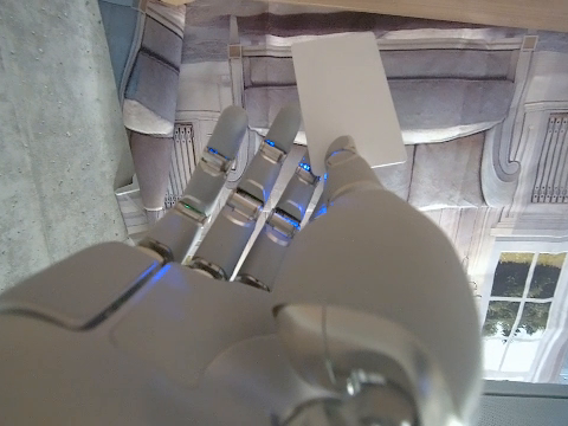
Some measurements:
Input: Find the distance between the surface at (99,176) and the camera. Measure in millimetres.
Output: Its depth is about 586mm.
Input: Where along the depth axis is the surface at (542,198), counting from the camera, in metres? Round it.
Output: Estimated at 0.62m.
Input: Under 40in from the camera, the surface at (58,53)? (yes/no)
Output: yes
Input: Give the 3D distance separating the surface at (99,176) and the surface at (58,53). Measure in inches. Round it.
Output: Looks like 9in.
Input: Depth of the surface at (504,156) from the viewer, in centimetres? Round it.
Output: Close to 60cm.
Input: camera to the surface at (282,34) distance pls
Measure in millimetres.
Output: It's 533mm away.
